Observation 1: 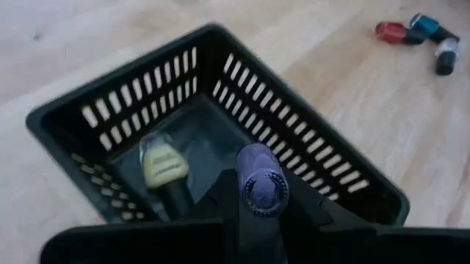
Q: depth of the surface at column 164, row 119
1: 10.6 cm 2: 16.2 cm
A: 2
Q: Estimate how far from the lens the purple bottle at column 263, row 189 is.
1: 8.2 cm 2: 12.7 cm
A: 1
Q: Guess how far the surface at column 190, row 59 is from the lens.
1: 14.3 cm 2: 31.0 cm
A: 1
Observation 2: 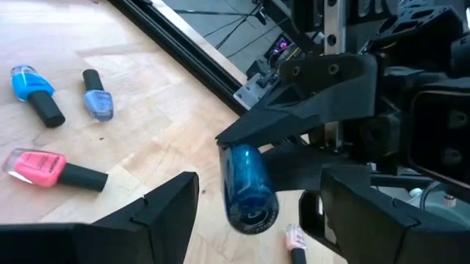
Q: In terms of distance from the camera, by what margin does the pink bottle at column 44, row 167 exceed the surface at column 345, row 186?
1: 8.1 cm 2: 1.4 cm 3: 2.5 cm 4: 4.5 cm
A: 1
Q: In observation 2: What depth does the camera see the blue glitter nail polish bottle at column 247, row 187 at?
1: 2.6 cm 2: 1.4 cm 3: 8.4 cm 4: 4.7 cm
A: 3
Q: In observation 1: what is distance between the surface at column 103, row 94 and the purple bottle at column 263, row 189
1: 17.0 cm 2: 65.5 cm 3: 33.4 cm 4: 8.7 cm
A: 4
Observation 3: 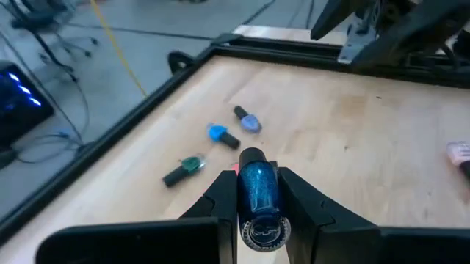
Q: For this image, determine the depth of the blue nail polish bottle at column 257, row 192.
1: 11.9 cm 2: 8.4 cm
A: 2
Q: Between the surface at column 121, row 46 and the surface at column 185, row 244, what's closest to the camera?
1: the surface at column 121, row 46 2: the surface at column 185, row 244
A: 2
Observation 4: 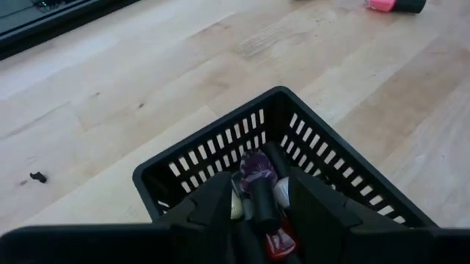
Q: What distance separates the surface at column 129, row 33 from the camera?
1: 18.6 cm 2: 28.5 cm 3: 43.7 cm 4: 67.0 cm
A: 2
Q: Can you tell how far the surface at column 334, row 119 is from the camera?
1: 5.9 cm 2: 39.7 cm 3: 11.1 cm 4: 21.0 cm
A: 4
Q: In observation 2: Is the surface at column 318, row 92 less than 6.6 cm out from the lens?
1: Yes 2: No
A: 2
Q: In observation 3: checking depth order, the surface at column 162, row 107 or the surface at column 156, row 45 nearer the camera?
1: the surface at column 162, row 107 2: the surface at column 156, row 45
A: 1
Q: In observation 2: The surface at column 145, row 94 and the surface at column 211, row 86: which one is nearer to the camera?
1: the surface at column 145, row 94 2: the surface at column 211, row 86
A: 1
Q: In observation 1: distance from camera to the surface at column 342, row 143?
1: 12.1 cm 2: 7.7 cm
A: 1
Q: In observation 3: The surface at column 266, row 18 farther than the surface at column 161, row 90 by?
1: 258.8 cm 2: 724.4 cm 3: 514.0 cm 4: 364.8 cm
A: 1
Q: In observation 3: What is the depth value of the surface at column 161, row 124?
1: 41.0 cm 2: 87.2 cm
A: 1
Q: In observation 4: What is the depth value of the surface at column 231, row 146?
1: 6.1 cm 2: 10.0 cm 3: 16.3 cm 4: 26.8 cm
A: 3
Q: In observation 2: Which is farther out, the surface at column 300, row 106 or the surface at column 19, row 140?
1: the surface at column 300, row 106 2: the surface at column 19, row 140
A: 2
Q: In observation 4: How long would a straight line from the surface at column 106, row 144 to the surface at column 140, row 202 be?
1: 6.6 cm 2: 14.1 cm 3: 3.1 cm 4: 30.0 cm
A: 1
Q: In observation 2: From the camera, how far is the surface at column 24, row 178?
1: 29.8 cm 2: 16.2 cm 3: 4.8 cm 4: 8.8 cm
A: 2
